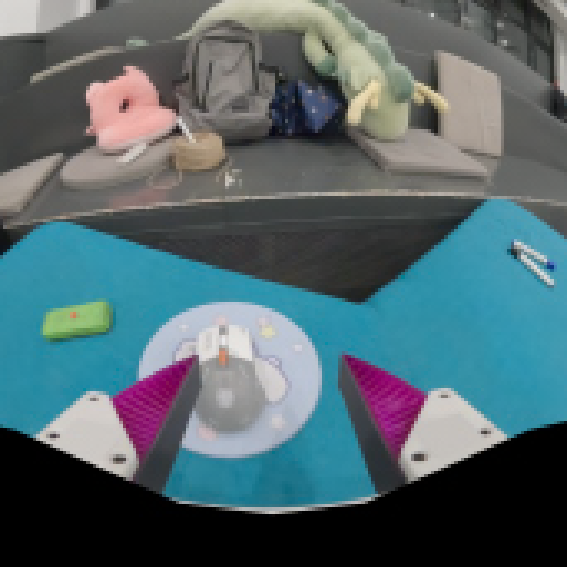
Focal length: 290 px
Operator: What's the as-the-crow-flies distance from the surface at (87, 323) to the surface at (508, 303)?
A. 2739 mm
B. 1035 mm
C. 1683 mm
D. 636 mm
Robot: D.
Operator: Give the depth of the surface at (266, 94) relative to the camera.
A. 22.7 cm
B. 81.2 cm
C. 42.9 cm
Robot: B.
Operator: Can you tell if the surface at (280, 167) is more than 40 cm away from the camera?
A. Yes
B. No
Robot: A.
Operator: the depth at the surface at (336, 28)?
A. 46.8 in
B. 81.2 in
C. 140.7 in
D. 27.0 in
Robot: D.
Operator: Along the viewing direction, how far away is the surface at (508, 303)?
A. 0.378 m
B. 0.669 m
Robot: A.
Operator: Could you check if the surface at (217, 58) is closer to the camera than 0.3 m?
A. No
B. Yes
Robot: A.
